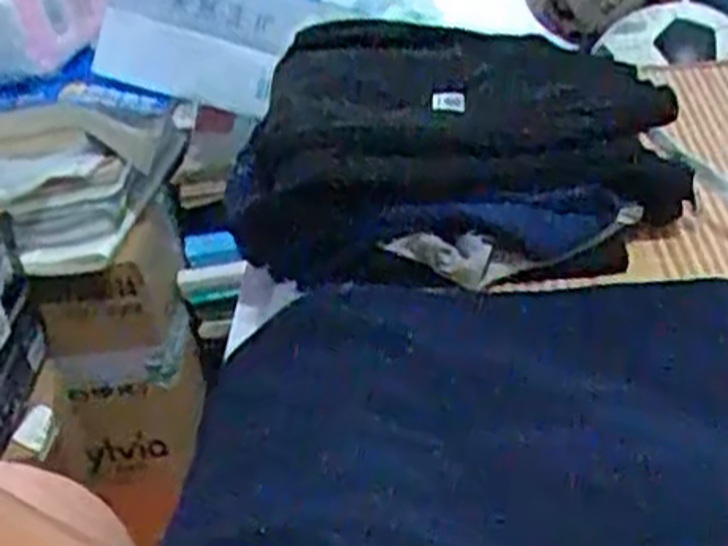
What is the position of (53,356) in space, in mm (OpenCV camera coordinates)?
(-309, 85, 1090)

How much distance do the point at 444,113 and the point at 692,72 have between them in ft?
0.970

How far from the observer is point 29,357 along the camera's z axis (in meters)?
1.049

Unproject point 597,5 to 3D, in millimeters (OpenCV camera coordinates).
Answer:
(236, -269, 1056)

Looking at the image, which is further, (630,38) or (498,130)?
(630,38)

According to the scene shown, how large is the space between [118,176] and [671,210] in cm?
57.6

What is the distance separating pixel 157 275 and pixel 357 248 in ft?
1.852

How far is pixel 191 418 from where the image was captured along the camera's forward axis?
3.878 ft

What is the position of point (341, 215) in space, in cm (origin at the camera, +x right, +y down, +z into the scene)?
(-1.3, -3.5, 64.1)

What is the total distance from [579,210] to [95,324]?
0.619 meters

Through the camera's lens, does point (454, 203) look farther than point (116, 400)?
No

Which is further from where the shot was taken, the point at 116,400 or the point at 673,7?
the point at 116,400

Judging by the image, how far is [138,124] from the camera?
3.417 feet

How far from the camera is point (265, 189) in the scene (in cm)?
65.3

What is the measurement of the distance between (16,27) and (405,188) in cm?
56.5

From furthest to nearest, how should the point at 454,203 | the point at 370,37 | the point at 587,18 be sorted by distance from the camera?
the point at 587,18, the point at 370,37, the point at 454,203

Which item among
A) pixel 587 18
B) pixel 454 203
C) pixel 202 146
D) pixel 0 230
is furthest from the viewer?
pixel 202 146

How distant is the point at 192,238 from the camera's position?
1.181 meters

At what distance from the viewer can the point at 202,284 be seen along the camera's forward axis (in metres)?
1.175

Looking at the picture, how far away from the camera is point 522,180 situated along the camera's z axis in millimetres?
656

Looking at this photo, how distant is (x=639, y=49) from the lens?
1.055 meters

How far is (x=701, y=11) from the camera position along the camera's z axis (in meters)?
1.000

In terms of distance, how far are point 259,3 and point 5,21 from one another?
0.245 metres
